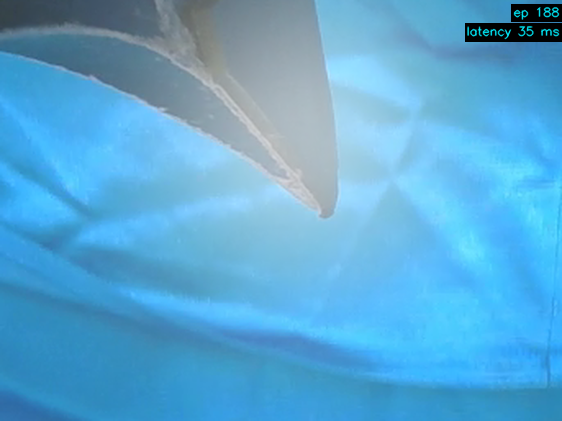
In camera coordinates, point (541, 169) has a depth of 21.7 cm.
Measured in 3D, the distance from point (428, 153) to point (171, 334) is 10.3 cm.
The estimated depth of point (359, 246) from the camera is 23.0 cm.
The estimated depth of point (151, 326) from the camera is 24.5 cm.
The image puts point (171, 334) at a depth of 24.3 cm.
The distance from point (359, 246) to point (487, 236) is 4.1 cm.
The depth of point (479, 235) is 22.0 cm.
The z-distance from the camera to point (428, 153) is 22.7 cm.
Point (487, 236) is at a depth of 22.0 cm.
